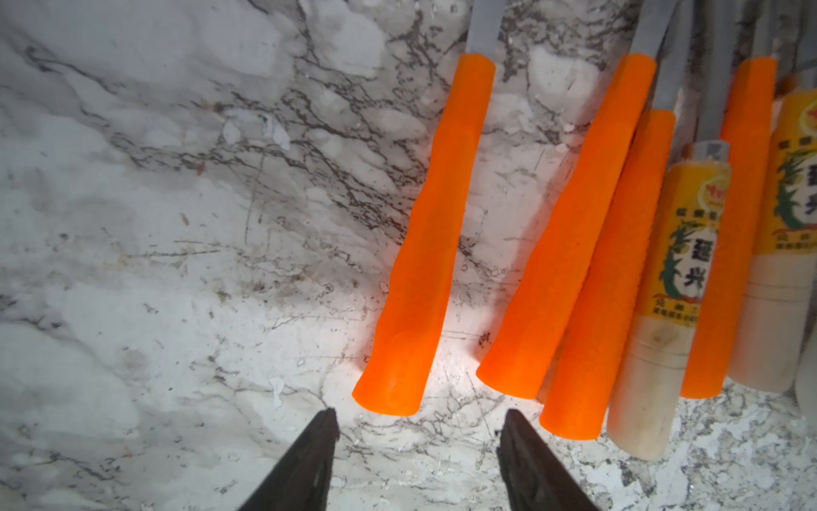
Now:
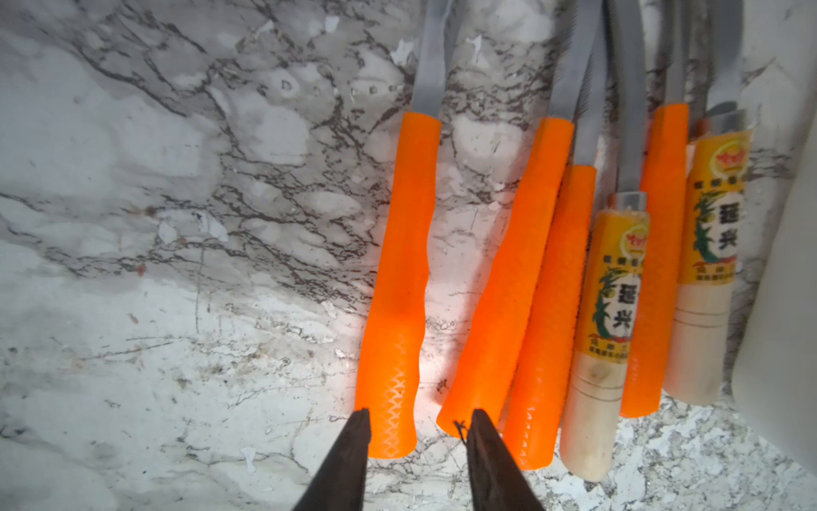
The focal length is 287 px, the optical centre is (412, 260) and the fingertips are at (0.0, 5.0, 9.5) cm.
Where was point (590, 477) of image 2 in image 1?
[645, 454]
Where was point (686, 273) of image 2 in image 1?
[763, 242]
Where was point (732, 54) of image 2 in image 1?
out of view
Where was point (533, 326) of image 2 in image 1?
[592, 279]
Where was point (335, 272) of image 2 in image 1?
[391, 197]
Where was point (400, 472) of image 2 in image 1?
[428, 431]
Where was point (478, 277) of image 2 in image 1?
[535, 223]
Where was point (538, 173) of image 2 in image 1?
[614, 113]
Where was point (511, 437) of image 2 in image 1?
[556, 402]
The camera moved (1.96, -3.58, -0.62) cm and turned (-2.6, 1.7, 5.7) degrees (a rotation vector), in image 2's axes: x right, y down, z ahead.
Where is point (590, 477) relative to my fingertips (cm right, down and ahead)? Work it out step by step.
Match in image 1: (645, 454)
Lens distortion: small
Corrected for the turn = (645, 454) rotated by (2.6, -1.7, -5.7) degrees = (642, 409)
Parallax in y = 409 − 477 = -68 px
Pixels from centre = 409 − 260 = 149 px
Depth = (focal length × move down − pixels from centre × move ahead) / parallax = (287 × (-3.58) − 149 × (-0.62)) / (-68) = (-1027.46 − (-92.38)) / (-68) = -935.08 / (-68) = 13.8 cm
Right of the camera ≈ 8.6 cm
Down from the camera ≈ 9.8 cm
Offset = (right, down, depth) − fingertips = (8.6, 9.8, 13.8) − (0.0, 5.0, 9.5) = (8.6, 4.8, 4.3) cm
Between the fingers? no
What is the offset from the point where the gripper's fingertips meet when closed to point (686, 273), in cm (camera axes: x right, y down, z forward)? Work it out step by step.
Match in image 1: (763, 242)
Lens distortion: small
Corrected for the turn = (763, 242) rotated by (2.6, -1.7, -5.7) degrees = (741, 196)
Parallax in y = 196 − 273 = -77 px
Pixels from centre = 196 − 260 = -64 px
Depth = (focal length × move down − pixels from centre × move ahead) / parallax = (287 × (-3.58) − (-64) × (-0.62)) / (-77) = (-1027.46 − 39.68) / (-77) = -1067.14 / (-77) = 13.9 cm
Right of the camera = (x − centre x) × depth / focal length = (686 − 412) × 13.9 / 287 = 13.3 cm
Down from the camera = (y − centre y) × depth / focal length = (273 − 260) × 13.9 / 287 = 0.6 cm
Offset = (right, down, depth) − fingertips = (13.3, 0.6, 13.9) − (0.0, 5.0, 9.5) = (13.3, -4.4, 4.4) cm
Between the fingers? no
